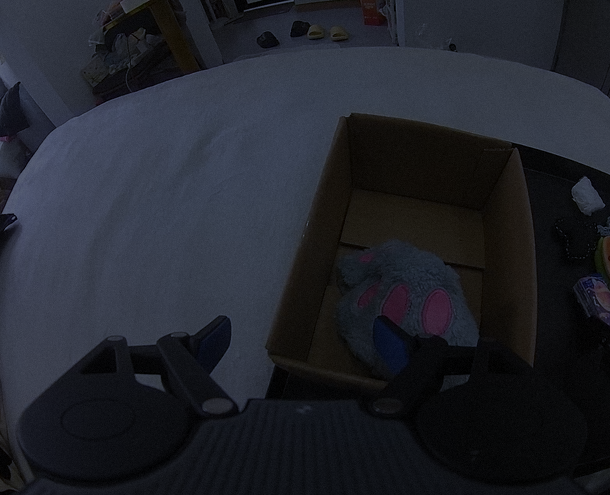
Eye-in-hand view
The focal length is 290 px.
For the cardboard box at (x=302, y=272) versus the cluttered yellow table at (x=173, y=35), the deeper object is the cluttered yellow table.
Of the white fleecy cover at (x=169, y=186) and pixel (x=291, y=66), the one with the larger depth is pixel (x=291, y=66).
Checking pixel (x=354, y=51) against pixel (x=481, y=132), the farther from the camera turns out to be pixel (x=354, y=51).
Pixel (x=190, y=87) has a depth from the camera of 55 centimeters.
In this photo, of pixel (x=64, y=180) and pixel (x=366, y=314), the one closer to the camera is pixel (x=366, y=314).
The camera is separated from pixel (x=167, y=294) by 29 centimeters.
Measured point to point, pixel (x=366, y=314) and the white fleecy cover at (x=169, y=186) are 34 centimeters apart.
